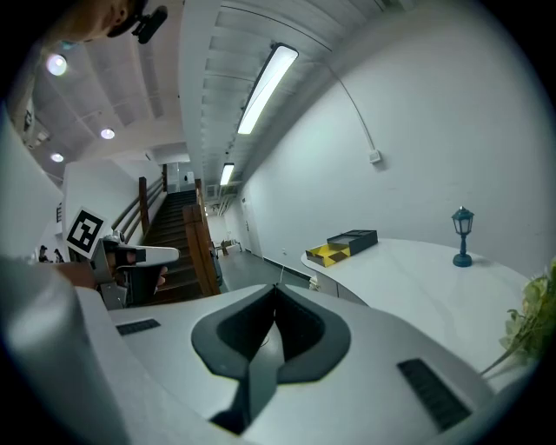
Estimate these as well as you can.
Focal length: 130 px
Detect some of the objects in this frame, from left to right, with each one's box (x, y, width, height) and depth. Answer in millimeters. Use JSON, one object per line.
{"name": "wooden staircase", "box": [142, 190, 61, 116], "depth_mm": 1425}
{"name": "fluorescent ceiling light", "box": [220, 163, 15, 23], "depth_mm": 2604}
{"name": "black and yellow box", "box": [306, 230, 72, 37], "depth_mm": 711}

